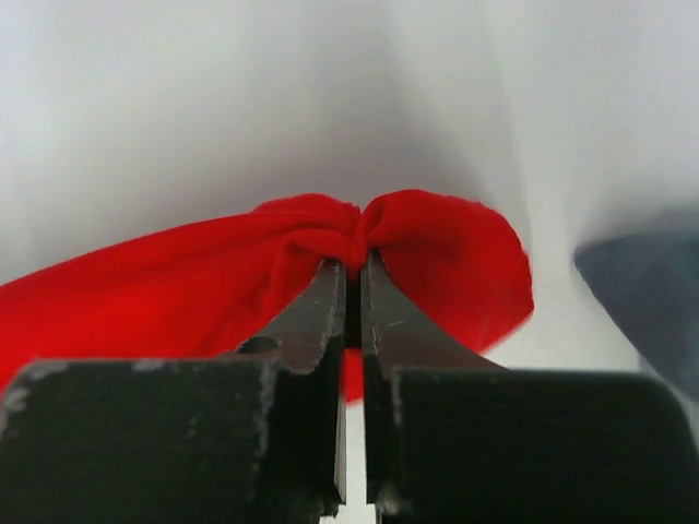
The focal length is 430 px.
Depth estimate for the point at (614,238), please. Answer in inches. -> 11.7
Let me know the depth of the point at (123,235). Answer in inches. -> 16.2
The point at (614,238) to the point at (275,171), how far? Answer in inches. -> 10.6
